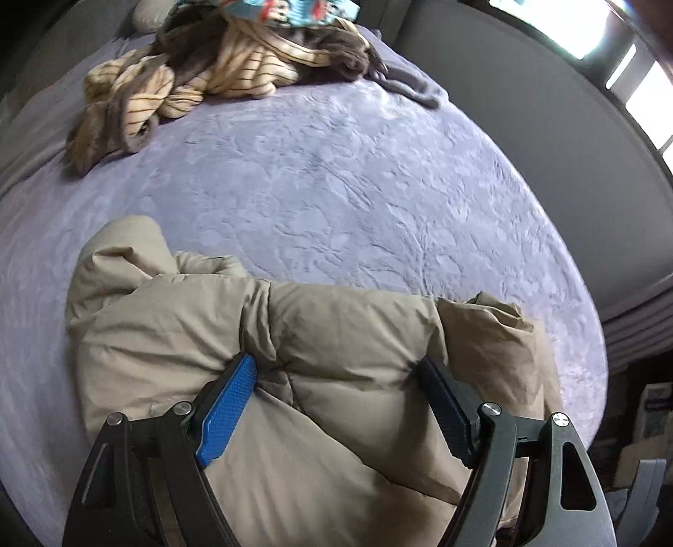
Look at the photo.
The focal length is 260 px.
* **the jacket at (320, 358) camera distance:** 0.122 m
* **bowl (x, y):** not visible
* **depth of the bed at (358, 177):** 0.295 m
* **range to the point at (439, 179):** 0.326 m
* **depth of the point at (287, 311):** 0.128 m
